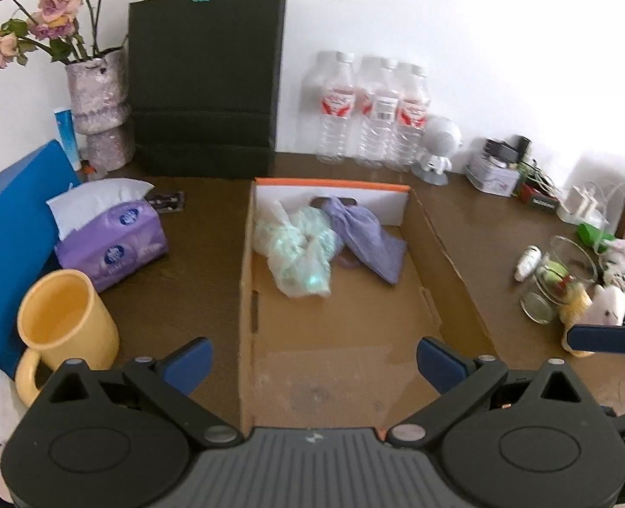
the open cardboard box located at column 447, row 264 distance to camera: 342 mm
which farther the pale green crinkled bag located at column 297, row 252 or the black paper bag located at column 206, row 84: the black paper bag
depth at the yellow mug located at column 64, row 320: 271 mm
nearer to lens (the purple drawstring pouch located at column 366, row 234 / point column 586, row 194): the purple drawstring pouch located at column 366, row 234
